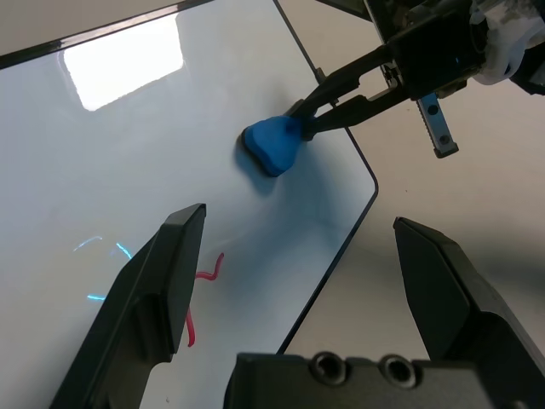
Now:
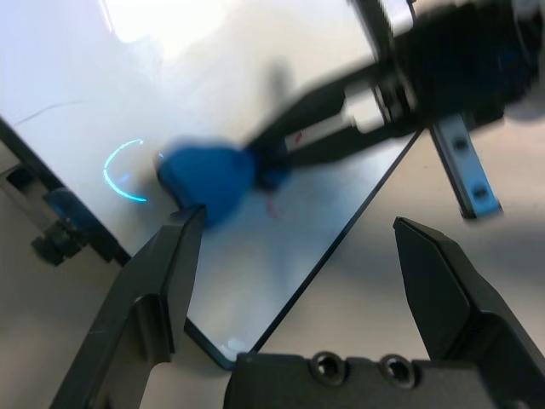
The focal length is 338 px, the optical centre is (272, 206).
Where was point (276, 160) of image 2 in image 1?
moved
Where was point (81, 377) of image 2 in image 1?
on the gripper
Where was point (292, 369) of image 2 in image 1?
on the gripper
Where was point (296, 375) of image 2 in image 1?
on the gripper
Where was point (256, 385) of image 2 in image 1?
on the gripper
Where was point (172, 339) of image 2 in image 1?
on the gripper
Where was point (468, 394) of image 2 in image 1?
on the gripper
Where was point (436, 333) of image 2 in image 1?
on the gripper
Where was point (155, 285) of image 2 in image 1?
on the gripper
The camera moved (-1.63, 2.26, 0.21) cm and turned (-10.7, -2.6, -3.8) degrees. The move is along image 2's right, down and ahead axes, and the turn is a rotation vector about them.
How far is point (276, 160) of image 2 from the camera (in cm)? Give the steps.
Match in image 1: it moved, so can't triangulate
Estimated depth ~ 17.5 cm
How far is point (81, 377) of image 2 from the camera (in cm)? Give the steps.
Match in image 1: it moves with the camera, so can't triangulate
Estimated depth ~ 5.8 cm
